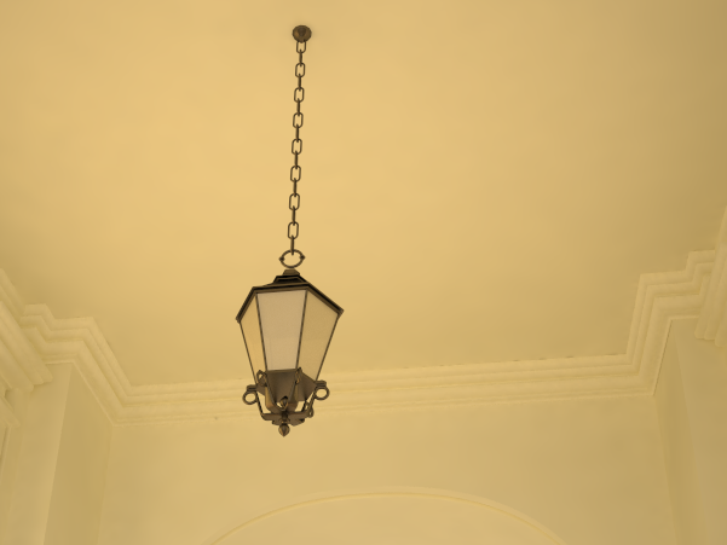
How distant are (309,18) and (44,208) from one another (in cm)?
234

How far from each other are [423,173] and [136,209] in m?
1.92

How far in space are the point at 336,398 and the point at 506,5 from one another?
3.72m

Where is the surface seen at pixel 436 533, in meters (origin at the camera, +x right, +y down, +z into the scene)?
(0.63, 2.21, 8.87)

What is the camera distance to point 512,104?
654cm

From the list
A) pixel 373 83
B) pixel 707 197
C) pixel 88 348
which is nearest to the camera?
pixel 373 83

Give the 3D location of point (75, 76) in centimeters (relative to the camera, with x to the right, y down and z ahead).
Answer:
(-167, -111, 633)

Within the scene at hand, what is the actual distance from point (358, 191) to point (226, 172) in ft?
2.82

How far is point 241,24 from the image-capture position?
6.08 m

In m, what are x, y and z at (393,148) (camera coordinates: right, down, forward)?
(0.18, -0.75, 6.79)

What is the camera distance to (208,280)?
307 inches

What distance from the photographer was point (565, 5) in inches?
237

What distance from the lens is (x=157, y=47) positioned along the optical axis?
20.3 ft

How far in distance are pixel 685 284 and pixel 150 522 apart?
4437 mm

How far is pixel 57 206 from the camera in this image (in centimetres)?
717

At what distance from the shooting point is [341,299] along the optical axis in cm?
797

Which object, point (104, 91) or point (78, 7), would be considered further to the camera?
point (104, 91)

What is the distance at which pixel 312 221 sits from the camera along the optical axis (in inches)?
288

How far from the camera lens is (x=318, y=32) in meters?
6.12

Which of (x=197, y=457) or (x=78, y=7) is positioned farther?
(x=197, y=457)

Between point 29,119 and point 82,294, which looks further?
point 82,294

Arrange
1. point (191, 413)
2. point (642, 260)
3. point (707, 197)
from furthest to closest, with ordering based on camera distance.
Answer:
point (191, 413)
point (642, 260)
point (707, 197)

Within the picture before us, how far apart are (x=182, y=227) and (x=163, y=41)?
153 cm
